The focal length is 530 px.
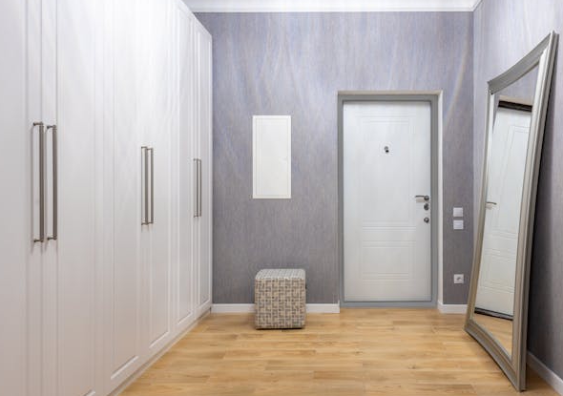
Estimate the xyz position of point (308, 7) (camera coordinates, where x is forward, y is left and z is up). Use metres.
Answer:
(4.66, -0.24, 1.69)

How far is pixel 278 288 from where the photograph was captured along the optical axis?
13.9ft

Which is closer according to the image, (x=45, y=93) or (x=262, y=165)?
(x=45, y=93)

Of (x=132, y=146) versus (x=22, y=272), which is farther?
(x=132, y=146)

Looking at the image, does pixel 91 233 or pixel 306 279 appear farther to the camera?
pixel 306 279

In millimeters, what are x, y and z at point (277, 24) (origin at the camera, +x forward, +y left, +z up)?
(4682, 37, 1542)

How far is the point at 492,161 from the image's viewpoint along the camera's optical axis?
3.69 m

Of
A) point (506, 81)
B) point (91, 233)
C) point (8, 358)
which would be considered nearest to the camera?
point (8, 358)

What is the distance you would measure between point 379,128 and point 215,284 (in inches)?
81.7

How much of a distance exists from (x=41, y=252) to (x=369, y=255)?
3.37 metres

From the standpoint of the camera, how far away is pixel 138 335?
9.98ft

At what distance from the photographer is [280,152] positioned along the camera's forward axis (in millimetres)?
4716

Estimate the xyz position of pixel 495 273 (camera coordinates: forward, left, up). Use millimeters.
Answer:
(3355, -1380, -486)

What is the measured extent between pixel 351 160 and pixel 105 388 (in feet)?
9.93

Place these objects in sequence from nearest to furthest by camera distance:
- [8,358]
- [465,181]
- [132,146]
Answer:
[8,358] < [132,146] < [465,181]

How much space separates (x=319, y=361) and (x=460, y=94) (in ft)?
8.79

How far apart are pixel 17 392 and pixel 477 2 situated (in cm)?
435

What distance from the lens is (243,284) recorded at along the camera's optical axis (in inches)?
186

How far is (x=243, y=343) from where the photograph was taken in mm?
3804

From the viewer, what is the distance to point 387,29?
183 inches

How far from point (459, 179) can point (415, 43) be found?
1272 millimetres

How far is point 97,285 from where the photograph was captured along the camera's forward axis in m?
2.52

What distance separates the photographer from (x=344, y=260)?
4.92 meters
